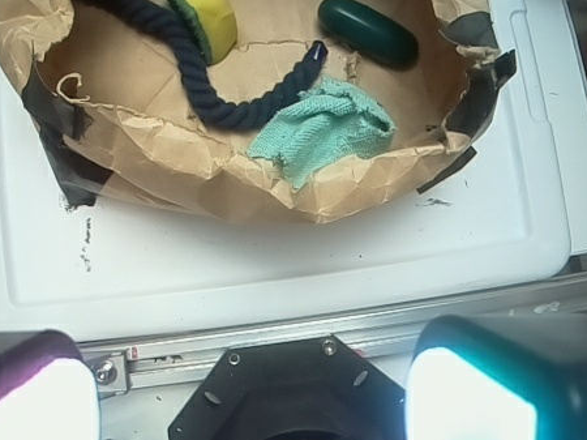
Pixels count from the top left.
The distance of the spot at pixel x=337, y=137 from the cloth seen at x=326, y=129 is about 9 mm.
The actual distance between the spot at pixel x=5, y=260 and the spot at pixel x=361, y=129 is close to 262 mm.
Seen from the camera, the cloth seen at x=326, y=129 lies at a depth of 282 mm.
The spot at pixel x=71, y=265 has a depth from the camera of 285 mm.
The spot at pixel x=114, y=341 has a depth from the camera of 287 mm.
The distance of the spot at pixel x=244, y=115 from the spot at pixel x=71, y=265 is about 160 mm.
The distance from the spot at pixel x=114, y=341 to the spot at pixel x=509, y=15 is 375 mm.
